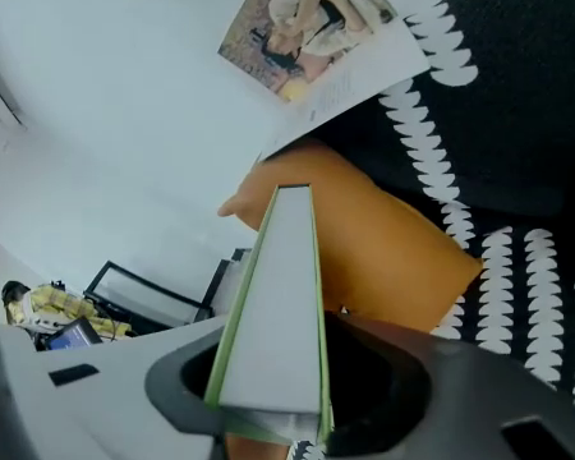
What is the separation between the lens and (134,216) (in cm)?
152.1

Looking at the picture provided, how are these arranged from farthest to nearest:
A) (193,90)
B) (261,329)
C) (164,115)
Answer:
(164,115) → (193,90) → (261,329)

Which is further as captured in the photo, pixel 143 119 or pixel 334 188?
pixel 143 119

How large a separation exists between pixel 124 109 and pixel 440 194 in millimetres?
811

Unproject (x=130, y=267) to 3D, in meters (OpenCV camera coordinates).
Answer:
(-1.437, 0.361, 1.482)

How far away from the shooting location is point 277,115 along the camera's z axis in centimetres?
35.0

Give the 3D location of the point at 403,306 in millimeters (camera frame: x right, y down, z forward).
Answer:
(127, 85, 189)

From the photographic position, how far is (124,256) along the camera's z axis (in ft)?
4.776

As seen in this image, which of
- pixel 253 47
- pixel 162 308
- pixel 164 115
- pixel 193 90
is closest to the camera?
pixel 253 47

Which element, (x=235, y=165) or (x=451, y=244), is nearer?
(x=451, y=244)

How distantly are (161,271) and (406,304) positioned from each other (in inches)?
79.03

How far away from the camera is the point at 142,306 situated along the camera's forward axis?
1.462 metres

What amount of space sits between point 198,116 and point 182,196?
2.122 feet

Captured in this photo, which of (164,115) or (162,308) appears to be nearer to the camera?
(164,115)

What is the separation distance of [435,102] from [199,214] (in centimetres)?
120.6

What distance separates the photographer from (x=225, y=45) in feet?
0.652

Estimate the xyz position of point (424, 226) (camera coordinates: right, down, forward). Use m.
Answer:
(0.166, -0.003, 0.206)

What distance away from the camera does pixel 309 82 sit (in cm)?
23.6

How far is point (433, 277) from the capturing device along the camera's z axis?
7.44 inches

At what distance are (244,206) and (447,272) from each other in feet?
0.906

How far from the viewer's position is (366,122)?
0.689 ft

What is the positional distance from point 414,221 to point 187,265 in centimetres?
200.0

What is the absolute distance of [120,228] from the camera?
4.699 ft
